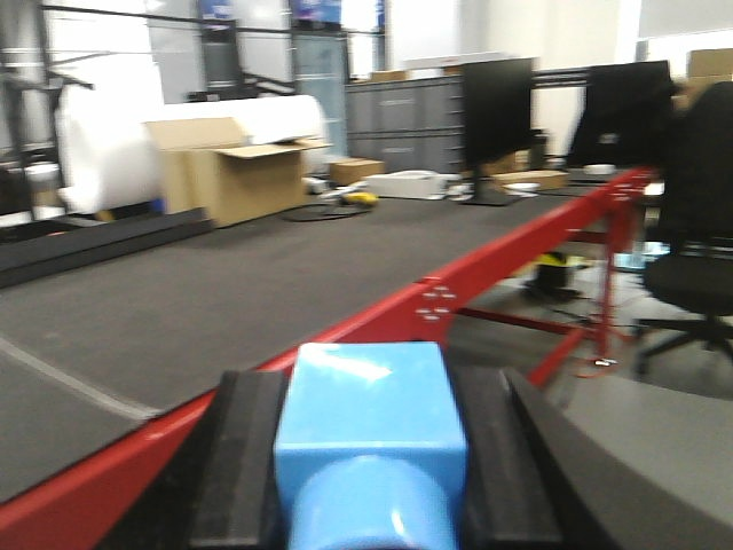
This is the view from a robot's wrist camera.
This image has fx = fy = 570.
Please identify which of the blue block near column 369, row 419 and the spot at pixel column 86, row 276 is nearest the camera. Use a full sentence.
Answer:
Depth-wise, of the blue block near column 369, row 419 and the spot at pixel column 86, row 276, the nearer is the blue block near column 369, row 419.
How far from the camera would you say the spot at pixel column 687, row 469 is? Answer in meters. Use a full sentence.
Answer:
From where the picture was taken, the spot at pixel column 687, row 469 is about 2.438m away.
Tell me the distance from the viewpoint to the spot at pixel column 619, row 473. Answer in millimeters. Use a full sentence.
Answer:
The spot at pixel column 619, row 473 sits 81mm from the camera.
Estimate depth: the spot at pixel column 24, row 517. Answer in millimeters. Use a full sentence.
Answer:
The range from the camera to the spot at pixel column 24, row 517 is 542mm.
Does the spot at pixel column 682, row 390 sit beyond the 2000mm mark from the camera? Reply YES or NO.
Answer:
YES.
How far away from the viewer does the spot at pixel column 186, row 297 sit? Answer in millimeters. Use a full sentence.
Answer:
The spot at pixel column 186, row 297 lies at roughly 1099mm from the camera.
